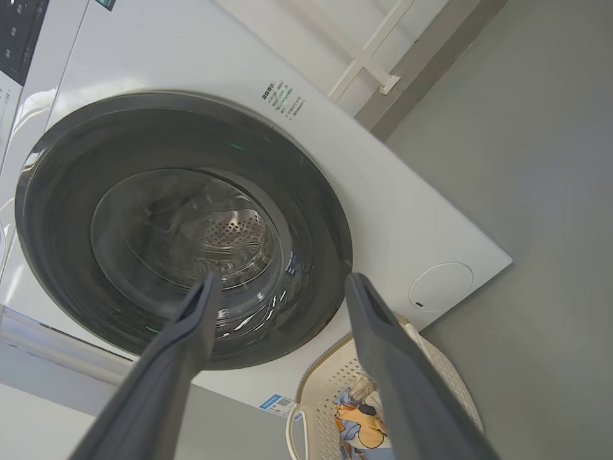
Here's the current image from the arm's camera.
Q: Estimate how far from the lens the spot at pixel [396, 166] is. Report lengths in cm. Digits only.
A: 42.4
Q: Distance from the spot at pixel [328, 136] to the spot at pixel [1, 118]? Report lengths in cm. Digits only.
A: 39.4
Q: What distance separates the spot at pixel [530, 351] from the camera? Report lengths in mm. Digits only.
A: 472
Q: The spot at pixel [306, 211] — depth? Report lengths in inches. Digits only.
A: 15.8
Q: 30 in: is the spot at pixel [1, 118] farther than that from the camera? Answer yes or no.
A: No.
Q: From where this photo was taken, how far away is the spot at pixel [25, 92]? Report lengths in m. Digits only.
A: 0.325
